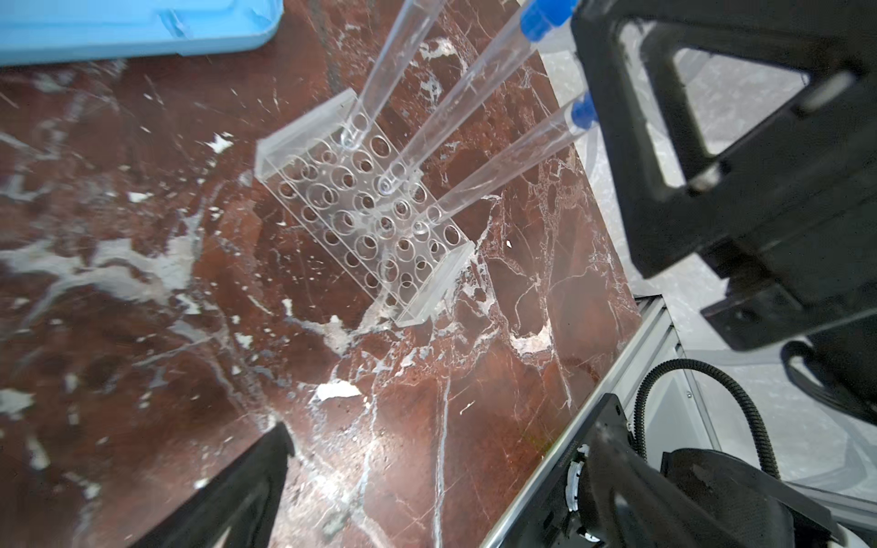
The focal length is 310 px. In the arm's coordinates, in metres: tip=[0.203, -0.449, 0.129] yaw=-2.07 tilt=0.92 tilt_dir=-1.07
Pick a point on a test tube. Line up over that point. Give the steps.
Test tube: pixel (522, 31)
Spot straight below the gripper: (321, 407)
Error right in the image ≈ 0.021 m
Error up in the image ≈ 0.140 m
Image right, in the arm's axes = (cos(yaw), sin(yaw)) = (cos(-2.07), sin(-2.07)) = (-0.479, -0.878)
Image up, in the arm's axes = (-sin(yaw), cos(yaw)) = (0.878, -0.479)
Move = error right × image right + error up × image up = 0.021 × (-0.479, -0.878) + 0.140 × (0.878, -0.479) = (0.113, -0.085) m
Goal = tip + move = (0.203, -0.449) + (0.113, -0.085) = (0.316, -0.534) m
Distance to move = √(0.113² + (-0.085)²) = 0.141 m
Lined up already (within 0.02 m)? 0.141 ≥ 0.02, so no
